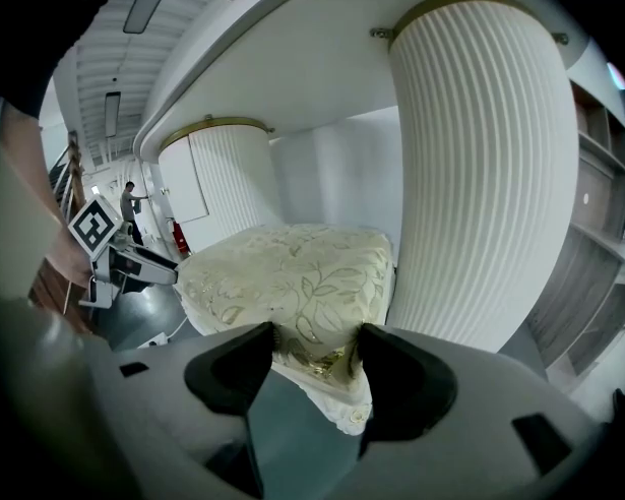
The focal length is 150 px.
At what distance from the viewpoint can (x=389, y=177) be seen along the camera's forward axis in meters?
0.501

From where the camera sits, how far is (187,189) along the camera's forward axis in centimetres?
31.6

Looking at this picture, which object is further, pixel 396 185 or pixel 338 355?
pixel 396 185

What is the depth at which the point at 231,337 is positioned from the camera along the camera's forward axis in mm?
78

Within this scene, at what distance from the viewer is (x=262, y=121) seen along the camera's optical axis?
0.363 meters

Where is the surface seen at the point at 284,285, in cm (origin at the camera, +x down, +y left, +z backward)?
(3.1, 2.5, -13.1)

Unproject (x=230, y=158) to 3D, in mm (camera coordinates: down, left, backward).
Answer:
(-235, 212, -330)

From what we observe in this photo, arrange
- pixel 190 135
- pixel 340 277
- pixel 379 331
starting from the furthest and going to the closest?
pixel 190 135
pixel 340 277
pixel 379 331

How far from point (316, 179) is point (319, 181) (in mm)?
18

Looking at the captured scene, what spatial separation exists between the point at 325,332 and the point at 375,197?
0.593 metres

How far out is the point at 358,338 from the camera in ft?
0.330

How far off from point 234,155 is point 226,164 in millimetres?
31

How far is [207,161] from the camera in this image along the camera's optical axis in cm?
29.9

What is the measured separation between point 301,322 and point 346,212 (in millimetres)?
625

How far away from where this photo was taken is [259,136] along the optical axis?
1.236 ft

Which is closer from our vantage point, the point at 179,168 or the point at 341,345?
the point at 341,345

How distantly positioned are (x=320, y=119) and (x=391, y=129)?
250 millimetres

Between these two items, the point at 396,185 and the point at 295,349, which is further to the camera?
the point at 396,185

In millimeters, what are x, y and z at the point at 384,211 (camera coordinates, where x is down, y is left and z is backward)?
(-155, -295, -583)

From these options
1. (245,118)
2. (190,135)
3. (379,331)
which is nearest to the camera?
(379,331)

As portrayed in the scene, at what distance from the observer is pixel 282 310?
0.379 ft

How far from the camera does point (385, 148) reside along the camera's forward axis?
45.7cm

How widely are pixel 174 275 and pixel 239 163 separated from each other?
1.034ft
